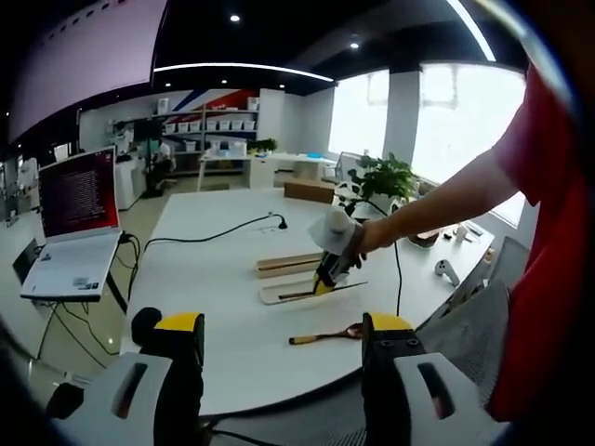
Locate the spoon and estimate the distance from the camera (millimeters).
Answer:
(325, 334), 352 millimeters

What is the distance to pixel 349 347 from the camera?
12.92 inches

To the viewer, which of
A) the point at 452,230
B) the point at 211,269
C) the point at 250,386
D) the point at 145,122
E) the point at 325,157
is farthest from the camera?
the point at 325,157

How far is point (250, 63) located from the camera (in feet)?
10.42

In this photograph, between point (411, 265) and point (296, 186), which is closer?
point (411, 265)

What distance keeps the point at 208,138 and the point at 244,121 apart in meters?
1.14

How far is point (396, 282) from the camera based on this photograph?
52.3cm

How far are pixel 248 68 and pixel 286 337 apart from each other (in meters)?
5.84

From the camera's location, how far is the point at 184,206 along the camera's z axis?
91.0 cm

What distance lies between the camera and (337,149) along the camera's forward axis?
14.149ft

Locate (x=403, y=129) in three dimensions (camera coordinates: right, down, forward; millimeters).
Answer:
(1805, -1544, 2526)

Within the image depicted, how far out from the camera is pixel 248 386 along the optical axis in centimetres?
24.3

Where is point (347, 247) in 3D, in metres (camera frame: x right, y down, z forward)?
(0.095, 0.038, 0.322)

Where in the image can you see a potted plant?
(387,181)

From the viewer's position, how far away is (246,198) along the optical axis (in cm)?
109.2

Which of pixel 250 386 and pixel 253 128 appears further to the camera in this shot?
pixel 253 128

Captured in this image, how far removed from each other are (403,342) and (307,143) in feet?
19.83

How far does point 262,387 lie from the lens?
0.24m

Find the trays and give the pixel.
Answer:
[275, 294]

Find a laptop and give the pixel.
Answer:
[79, 218]

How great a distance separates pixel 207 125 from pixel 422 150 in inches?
207.05
